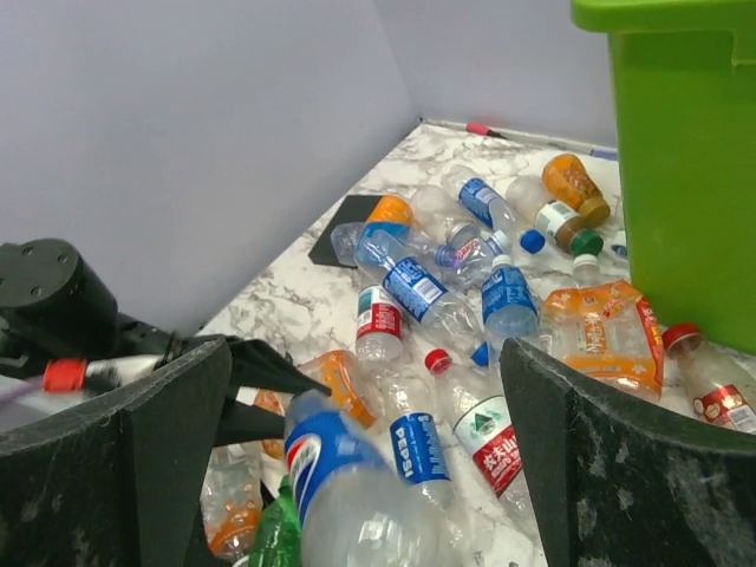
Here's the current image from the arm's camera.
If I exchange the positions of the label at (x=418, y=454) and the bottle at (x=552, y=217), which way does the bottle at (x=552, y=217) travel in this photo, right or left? left
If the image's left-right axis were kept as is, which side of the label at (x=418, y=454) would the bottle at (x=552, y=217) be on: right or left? right
